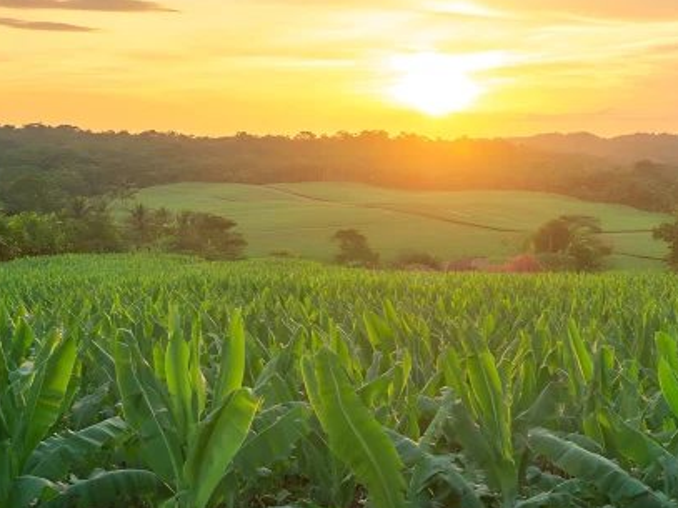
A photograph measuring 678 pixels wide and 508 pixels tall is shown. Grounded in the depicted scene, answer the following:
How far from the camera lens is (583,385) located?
14.4 feet

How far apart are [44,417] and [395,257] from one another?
53.5 meters

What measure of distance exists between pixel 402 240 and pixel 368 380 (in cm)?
5939

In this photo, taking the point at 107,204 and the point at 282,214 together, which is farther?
the point at 282,214

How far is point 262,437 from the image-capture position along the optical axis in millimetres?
3696

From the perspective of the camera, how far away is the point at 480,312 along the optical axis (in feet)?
27.6

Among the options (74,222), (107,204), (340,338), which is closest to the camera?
(340,338)

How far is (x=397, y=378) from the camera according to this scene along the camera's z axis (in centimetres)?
437

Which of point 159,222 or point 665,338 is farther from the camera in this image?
point 159,222

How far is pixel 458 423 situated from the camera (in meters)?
3.70

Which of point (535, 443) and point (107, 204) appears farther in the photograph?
point (107, 204)

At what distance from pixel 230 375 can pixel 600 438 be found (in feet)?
5.32

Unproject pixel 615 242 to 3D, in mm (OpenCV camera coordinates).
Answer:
(17481, -718, 55759)

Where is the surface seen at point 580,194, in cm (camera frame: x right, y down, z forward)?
(2029, -502, 7412)

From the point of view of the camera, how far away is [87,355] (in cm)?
573

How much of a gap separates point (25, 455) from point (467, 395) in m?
1.89

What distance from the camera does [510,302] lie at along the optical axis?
962 cm

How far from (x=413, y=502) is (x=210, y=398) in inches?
54.9

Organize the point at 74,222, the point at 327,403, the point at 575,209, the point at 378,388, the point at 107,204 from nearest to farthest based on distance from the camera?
the point at 327,403
the point at 378,388
the point at 74,222
the point at 107,204
the point at 575,209

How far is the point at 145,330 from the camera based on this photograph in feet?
21.1

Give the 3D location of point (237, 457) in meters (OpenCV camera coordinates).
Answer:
(-0.40, 0.82, 3.72)

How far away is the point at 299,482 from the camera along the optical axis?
15.1 ft

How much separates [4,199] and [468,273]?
4699cm
